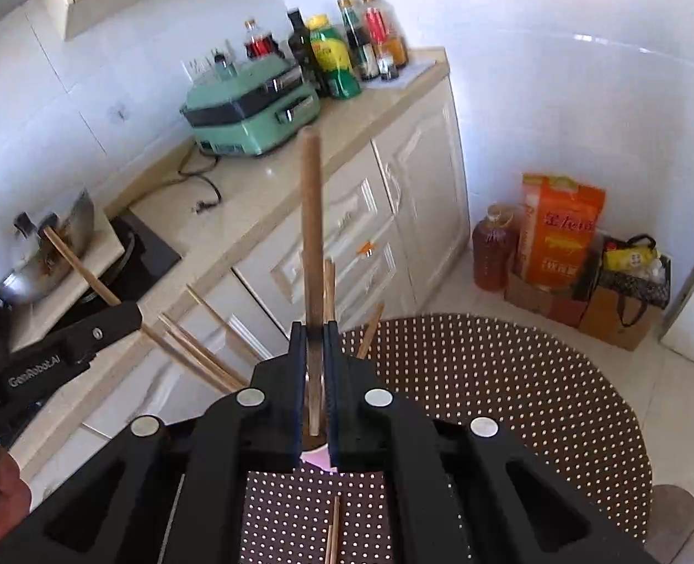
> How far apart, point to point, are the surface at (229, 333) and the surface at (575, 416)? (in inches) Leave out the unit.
20.1
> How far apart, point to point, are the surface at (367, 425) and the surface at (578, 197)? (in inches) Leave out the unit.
39.9
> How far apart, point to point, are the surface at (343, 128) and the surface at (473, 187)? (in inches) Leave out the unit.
23.9
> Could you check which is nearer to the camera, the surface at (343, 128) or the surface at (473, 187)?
surface at (343, 128)
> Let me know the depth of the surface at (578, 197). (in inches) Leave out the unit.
31.3
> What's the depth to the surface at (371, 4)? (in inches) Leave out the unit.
27.5
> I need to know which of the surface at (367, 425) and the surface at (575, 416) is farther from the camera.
surface at (575, 416)
